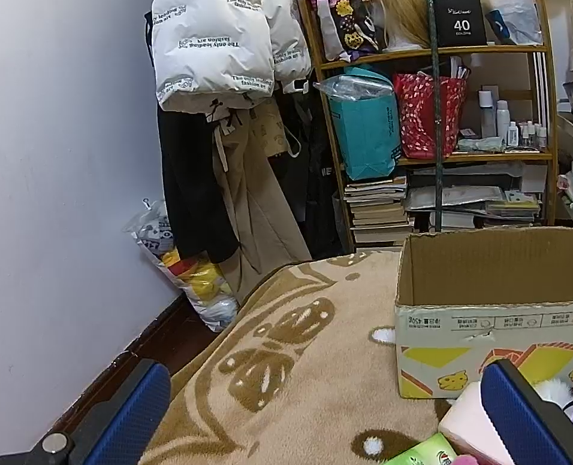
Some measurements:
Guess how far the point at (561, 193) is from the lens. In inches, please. 33.8 in, roughly.
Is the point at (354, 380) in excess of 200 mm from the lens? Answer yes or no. Yes.
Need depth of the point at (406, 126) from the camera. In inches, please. 39.3 in.
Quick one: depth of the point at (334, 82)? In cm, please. That's 96.8 cm.
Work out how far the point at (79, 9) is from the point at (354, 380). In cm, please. About 128.1 cm.
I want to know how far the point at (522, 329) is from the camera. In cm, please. I'd estimate 24.3 cm.
